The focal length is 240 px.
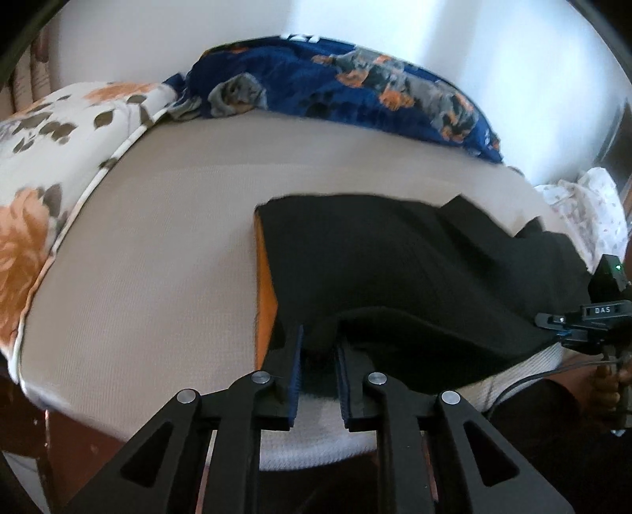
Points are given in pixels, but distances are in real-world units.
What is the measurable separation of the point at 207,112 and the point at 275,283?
0.44m

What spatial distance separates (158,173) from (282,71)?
0.30 metres

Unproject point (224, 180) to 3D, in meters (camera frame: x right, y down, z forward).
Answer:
(-0.111, -0.106, 0.268)

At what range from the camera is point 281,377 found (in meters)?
0.08

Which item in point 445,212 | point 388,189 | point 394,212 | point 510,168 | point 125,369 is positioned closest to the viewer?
point 125,369

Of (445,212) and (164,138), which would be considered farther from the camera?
(164,138)

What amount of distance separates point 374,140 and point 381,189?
18.0cm

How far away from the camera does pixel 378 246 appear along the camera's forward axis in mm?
186

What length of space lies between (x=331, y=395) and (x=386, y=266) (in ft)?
0.32

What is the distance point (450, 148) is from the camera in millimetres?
506

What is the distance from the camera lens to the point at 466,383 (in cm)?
12.8

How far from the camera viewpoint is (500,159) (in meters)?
0.56

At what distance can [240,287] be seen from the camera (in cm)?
18.9

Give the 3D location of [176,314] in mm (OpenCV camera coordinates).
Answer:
(-107, 36, 163)

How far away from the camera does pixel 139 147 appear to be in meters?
0.30

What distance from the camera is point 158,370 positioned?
0.444 ft

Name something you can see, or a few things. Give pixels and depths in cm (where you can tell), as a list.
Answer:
- black pants (415,269): 17.9 cm
- blue blanket (355,91): 38.9 cm
- flowered pillow (35,166)
- beige bed (157,245): 19.6 cm

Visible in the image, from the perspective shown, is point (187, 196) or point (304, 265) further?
point (187, 196)
